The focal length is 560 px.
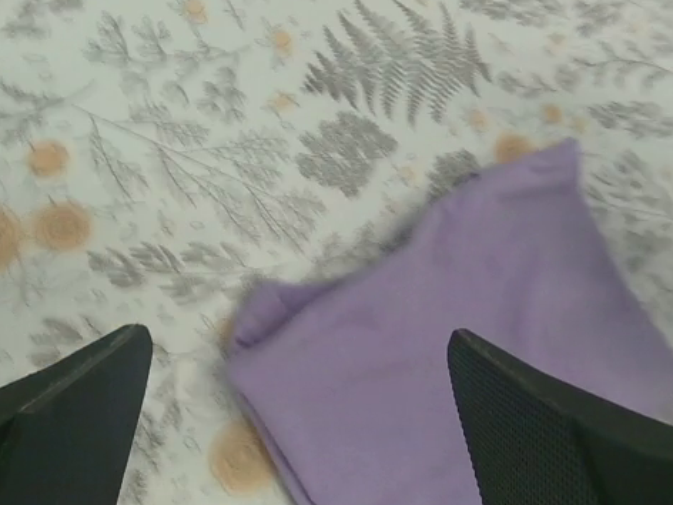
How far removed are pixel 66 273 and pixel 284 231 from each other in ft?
0.414

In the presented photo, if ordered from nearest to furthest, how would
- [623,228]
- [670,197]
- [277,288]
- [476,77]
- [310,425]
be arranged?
[310,425]
[277,288]
[476,77]
[623,228]
[670,197]

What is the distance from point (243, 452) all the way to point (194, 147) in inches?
7.01

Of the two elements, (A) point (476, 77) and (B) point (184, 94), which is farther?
(A) point (476, 77)

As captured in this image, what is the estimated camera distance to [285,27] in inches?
14.68

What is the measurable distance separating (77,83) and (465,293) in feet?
0.851

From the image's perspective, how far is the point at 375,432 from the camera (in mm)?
312

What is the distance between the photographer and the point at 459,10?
43.8cm

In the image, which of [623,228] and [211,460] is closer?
[211,460]

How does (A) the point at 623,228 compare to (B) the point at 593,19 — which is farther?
(B) the point at 593,19

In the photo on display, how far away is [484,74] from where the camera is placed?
0.434 m

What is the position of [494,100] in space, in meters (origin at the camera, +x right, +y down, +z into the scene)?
(0.118, -0.114, 0.432)

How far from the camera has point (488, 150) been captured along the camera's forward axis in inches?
16.52

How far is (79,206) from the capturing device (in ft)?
0.973

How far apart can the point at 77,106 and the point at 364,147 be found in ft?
0.586

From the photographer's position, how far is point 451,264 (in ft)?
1.134

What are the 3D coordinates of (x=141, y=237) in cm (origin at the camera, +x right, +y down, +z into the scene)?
(-10.9, -0.8, 30.6)

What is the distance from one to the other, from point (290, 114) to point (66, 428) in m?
0.291

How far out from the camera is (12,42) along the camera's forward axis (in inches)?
11.83

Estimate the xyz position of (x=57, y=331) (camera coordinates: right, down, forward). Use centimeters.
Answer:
(-14.5, 4.1, 27.9)

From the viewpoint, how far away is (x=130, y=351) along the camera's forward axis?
0.131 m

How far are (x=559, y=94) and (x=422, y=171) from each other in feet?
0.508

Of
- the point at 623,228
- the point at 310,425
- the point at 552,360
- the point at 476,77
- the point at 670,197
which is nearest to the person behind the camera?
the point at 310,425
